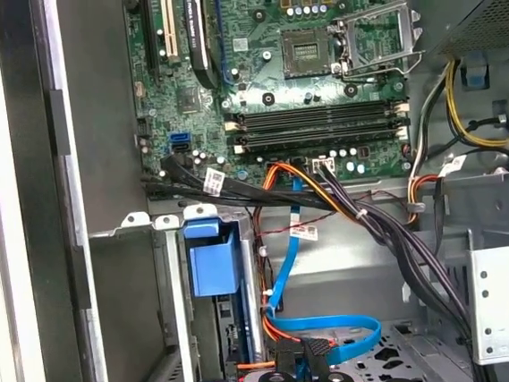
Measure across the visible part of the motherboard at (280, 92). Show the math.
True size ≈ 24.5 cm
Edges: (134, 92), (405, 92)
Apparent size = 405 − 134 = 271 px
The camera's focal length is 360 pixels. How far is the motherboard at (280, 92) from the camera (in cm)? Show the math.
Distance from the camera = focal length × true size ÷ apparent size = 360 × 24.5 ÷ 271 = 32.5 cm
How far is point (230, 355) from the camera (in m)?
0.193
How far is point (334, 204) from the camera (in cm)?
27.0
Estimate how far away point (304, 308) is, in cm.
34.8
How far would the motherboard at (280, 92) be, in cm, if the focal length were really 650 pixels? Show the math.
Distance from the camera = focal length × true size ÷ apparent size = 650 × 24.5 ÷ 271 = 58.8 cm
